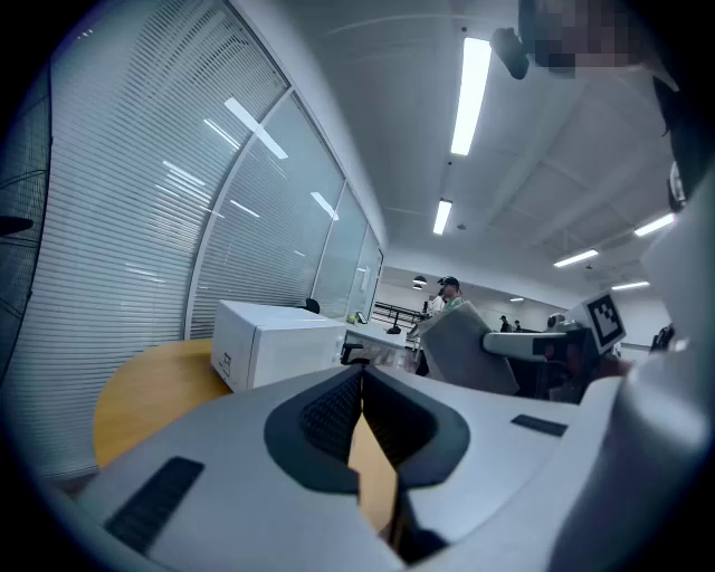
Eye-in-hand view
Input: State how much farther from the camera point (389, 247) is than point (400, 196). (Unit: feet) No need to be exact. Reply in plain English.
Output: 5 feet.
Input: State how much farther from the camera point (515, 269) is than point (316, 244). (Unit: feet) No need to be exact. Reply in plain English.
Output: 7 feet.
Input: State how much farther from the camera point (425, 277) is than point (399, 198). (Unit: feet) No need to be exact. Reply in plain English.
Output: 5 feet.
Input: Estimate how far from the lens point (504, 278) is. (Unit: feet) No need to be exact. Reply in plain English.
Output: It's roughly 12 feet from the lens.
Input: Any idea how far point (399, 198) is from point (316, 244) in feet? No need to be exact. Reply in plain English.
Output: Roughly 8 feet in a straight line.
Input: What is the distance between point (425, 277) and point (504, 278), measured point to point in feet? No need to be exact. Reply in plain English.
Output: About 7 feet apart.
